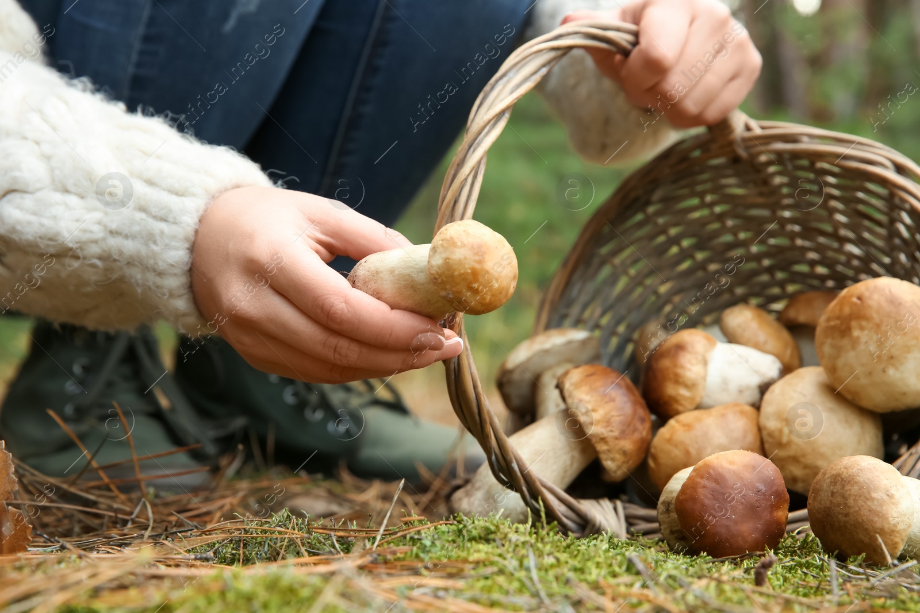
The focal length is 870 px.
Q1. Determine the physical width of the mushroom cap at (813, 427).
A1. The mushroom cap at (813, 427): about 6.9 centimetres.

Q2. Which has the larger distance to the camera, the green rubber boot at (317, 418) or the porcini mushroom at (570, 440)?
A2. The green rubber boot is deeper.

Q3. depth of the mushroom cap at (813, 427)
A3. Looks like 49.7 centimetres.

